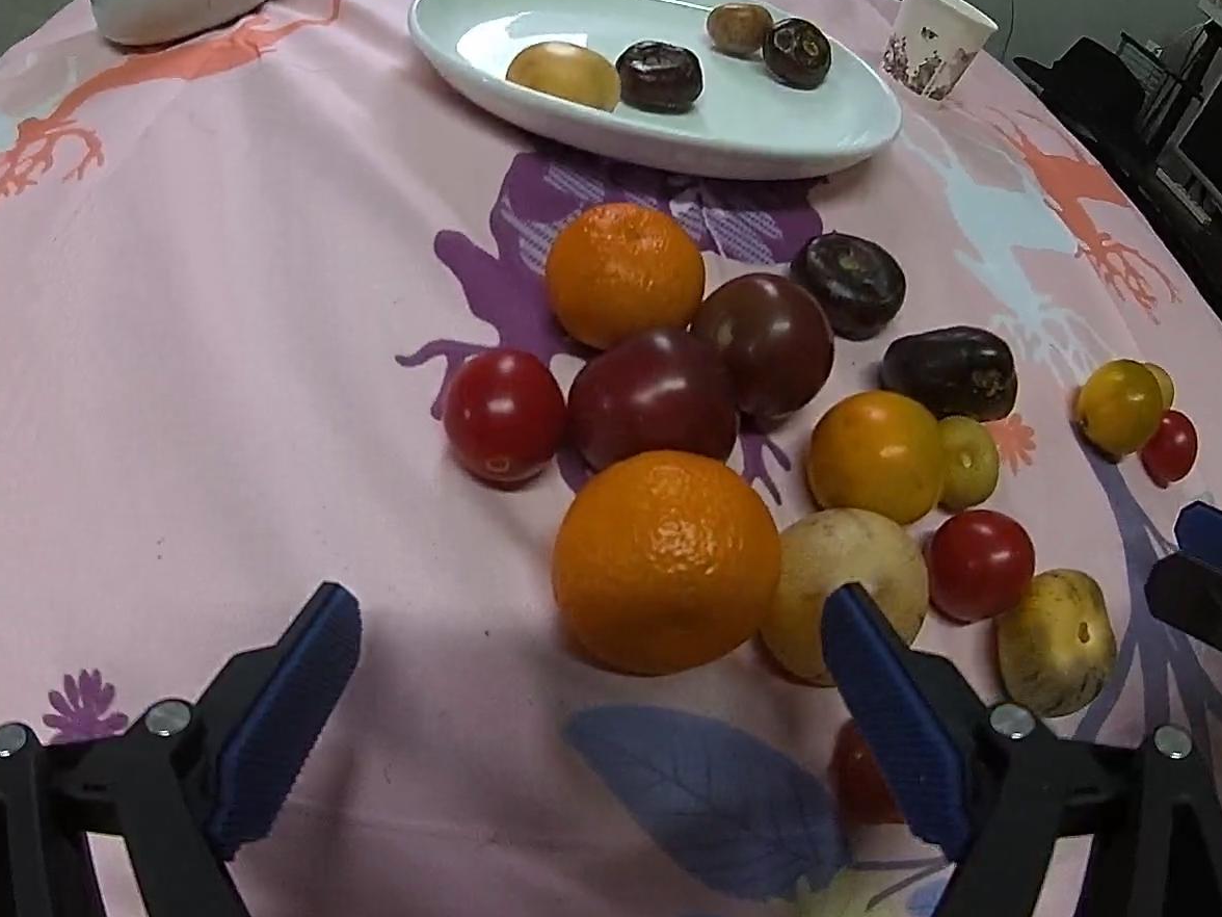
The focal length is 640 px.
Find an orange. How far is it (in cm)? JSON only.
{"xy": [666, 552], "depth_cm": 11.0}
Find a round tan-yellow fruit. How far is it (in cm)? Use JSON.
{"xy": [833, 548], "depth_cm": 12.8}
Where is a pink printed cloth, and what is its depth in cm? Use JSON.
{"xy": [106, 384], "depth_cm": 14.8}
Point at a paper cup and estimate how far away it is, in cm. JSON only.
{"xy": [937, 36], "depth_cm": 32.2}
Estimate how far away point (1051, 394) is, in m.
0.216
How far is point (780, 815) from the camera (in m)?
0.117
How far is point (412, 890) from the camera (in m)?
0.096
